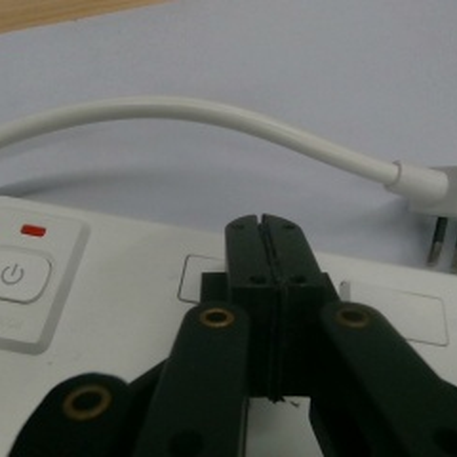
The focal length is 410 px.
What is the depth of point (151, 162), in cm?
16.6
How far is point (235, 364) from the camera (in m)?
0.060
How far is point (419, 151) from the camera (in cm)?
18.0
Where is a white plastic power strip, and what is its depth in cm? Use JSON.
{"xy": [67, 294], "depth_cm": 11.0}
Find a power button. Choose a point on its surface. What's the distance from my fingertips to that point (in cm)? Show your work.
Where the fingertips would meet: pixel (252, 256), depth ≈ 11.4 cm
Power button: pixel (14, 271), depth ≈ 10.9 cm
Ahead = object depth - fingertip depth = 10.9 - 11.4 = -0.5 cm
Right of the fingertips ≈ -6.3 cm
Down from the fingertips ≈ 0.4 cm
Distance = √(ahead² + right² + down²) = √((-0.5)² + (-6.3)² + 0.4²) = 6.3 cm
